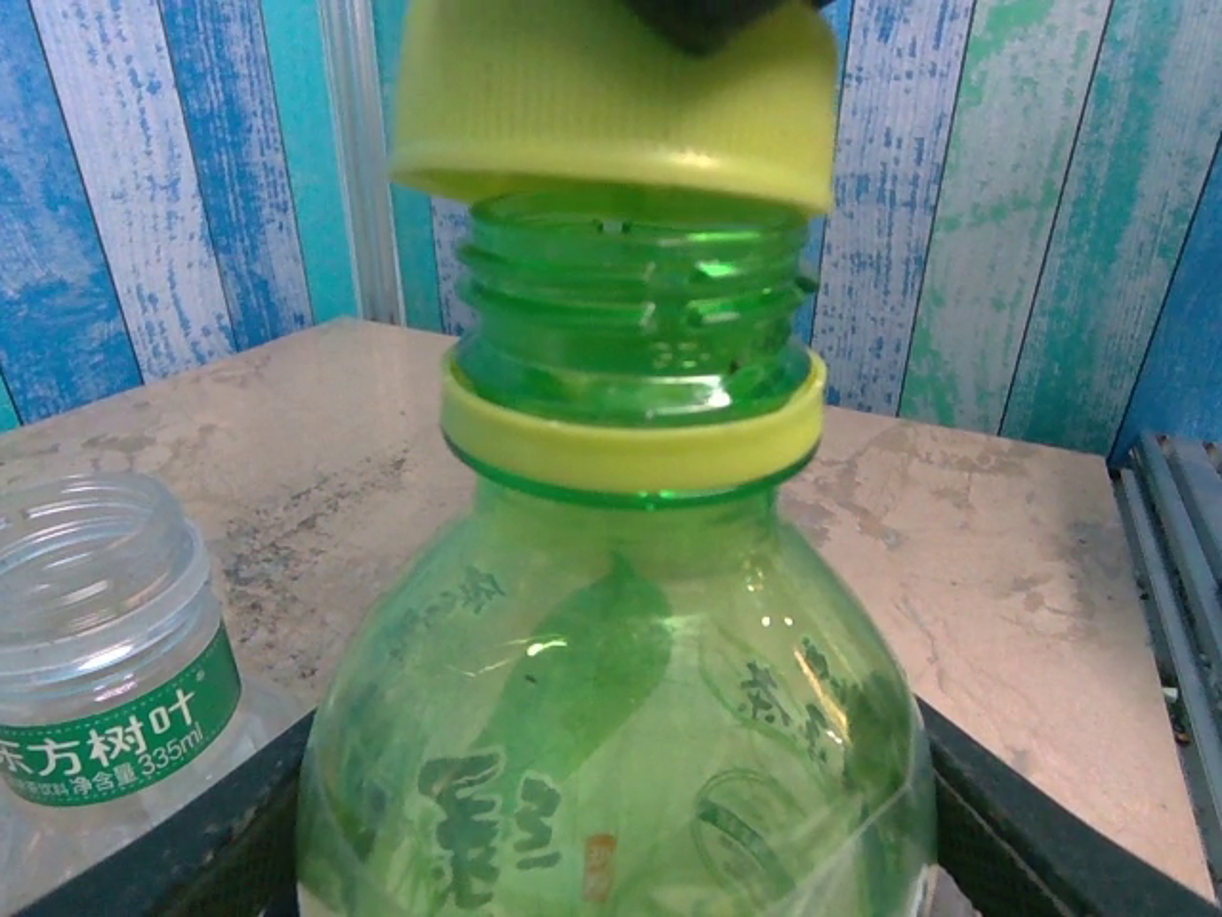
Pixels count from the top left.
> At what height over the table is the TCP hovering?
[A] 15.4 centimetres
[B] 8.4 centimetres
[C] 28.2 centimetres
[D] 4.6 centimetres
A
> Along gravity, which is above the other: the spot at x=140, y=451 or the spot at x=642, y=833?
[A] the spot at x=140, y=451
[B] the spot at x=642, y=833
B
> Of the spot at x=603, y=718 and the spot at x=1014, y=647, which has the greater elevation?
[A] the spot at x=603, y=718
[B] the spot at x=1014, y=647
A
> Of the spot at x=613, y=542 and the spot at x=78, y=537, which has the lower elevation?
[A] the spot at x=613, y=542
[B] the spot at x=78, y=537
B
